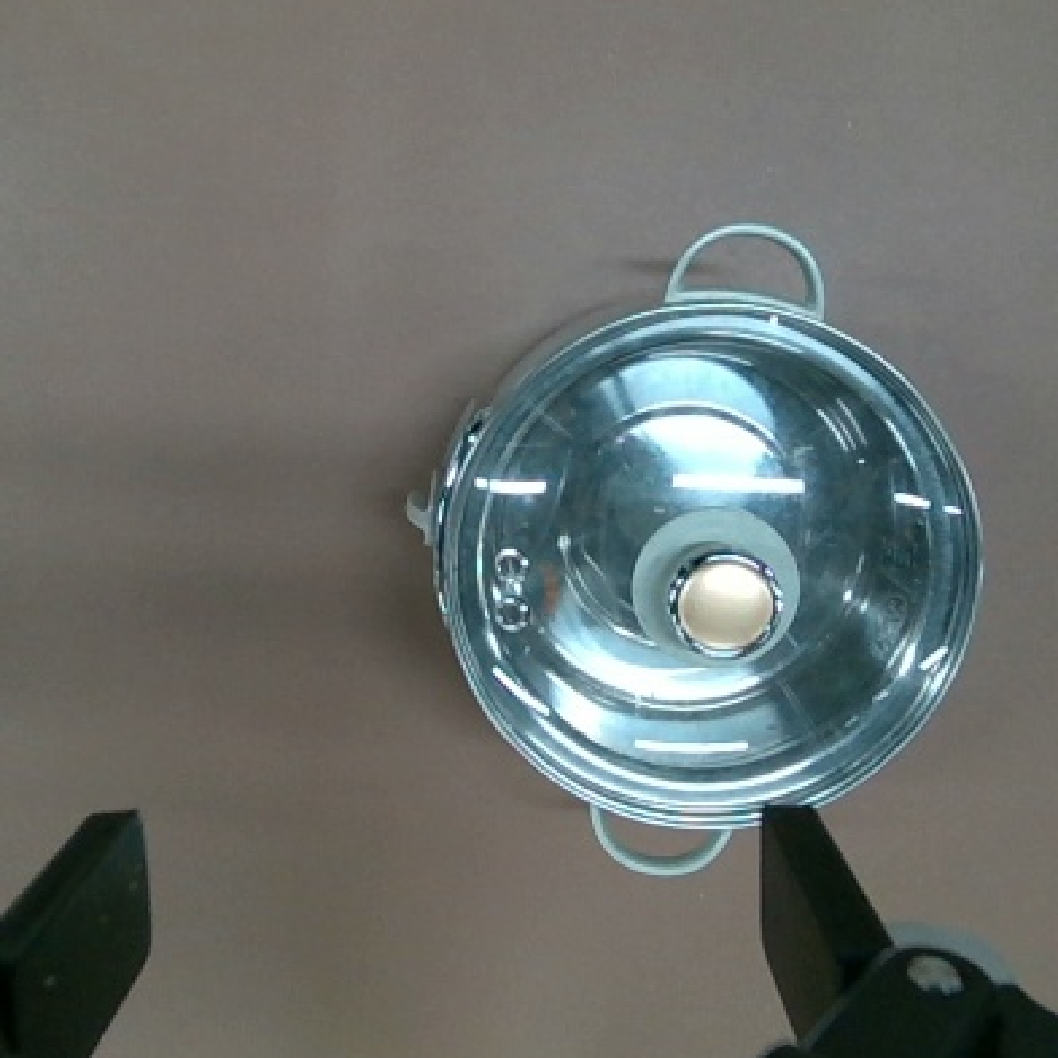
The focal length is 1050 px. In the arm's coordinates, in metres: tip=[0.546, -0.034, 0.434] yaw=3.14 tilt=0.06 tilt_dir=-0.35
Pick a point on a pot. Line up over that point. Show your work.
Pot: at (706, 566)
Going straight down, the gripper lands at: (536, 494)
Error right in the picture ≈ 0.072 m
Error up in the picture ≈ -0.015 m
Picture right, in the arm's axes = (cos(yaw), sin(yaw)) = (cos(3.14), sin(3.14)) = (-1.000, 0.002)
Picture up, in the arm's axes = (-sin(yaw), cos(yaw)) = (-0.002, -1.000)
Move = error right × picture right + error up × picture up = 0.072 × (-1.000, 0.002) + (-0.015) × (-0.002, -1.000) = (-0.072, 0.015) m
Goal = tip + move = (0.546, -0.034) + (-0.072, 0.015) = (0.474, -0.019) m
Length of the move = √((-0.072)² + 0.015²) = 0.074 m
Already lined up (within 0.02 m)? 0.074 ≥ 0.02, so no
